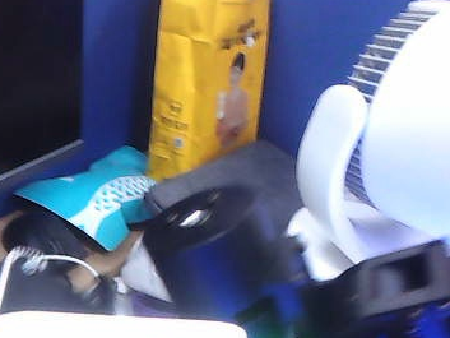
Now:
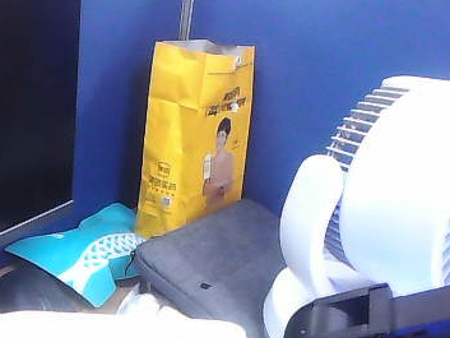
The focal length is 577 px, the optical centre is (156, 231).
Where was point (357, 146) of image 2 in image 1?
[381, 74]
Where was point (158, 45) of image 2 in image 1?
out of view
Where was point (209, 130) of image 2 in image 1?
[223, 66]
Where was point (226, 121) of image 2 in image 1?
[240, 56]
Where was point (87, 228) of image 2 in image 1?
[97, 172]
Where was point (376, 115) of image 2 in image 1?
[401, 41]
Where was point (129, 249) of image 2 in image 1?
[141, 192]
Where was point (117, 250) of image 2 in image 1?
[129, 193]
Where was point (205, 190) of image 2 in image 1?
[219, 130]
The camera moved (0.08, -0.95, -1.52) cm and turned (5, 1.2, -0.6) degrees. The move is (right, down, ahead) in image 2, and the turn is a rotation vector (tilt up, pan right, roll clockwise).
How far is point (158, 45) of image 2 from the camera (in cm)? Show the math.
In image 1: out of view, so can't triangulate
Depth ≈ 75.3 cm
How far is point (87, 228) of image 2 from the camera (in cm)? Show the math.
In image 1: (97, 172)
Lens distortion: small
Corrected for the turn = (97, 172) rotated by (-5, -1.2, 0.6) degrees = (85, 222)
Shift in y = 222 - 228 = -6 px, too small to triangulate
Depth ≈ 82.2 cm
